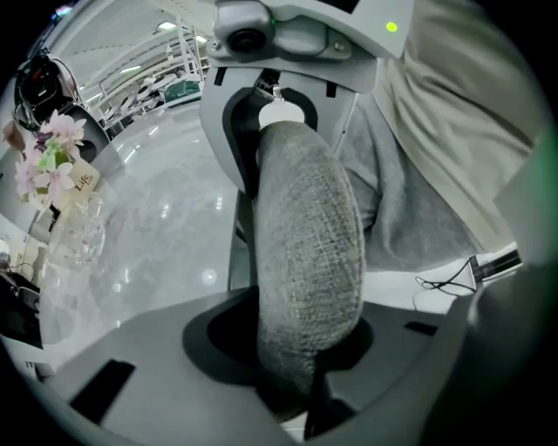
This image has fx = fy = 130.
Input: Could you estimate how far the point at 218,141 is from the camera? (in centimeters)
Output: 10.0 cm
